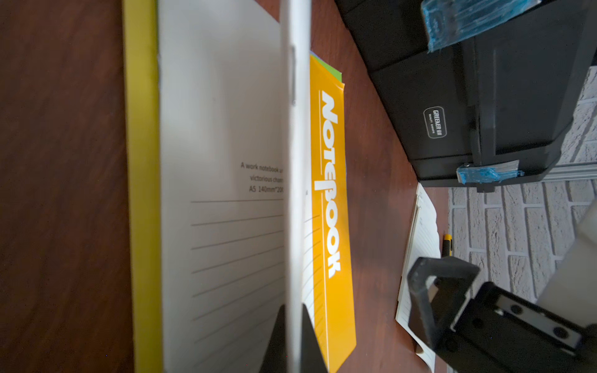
is the camera less than 7 cm away from pixel (x=186, y=125)
Return a boolean. false
is the camera less than 21 cm away from pixel (x=173, y=311)
Return a boolean. true
is the camera less than 60 cm away from pixel (x=463, y=98)
Return a boolean. true
is the camera less than 10 cm away from pixel (x=164, y=169)
Return a boolean. true
is the camera less than 19 cm away from pixel (x=118, y=345)
Return a boolean. true
is the camera less than 10 cm away from pixel (x=338, y=94)
Return a boolean. false
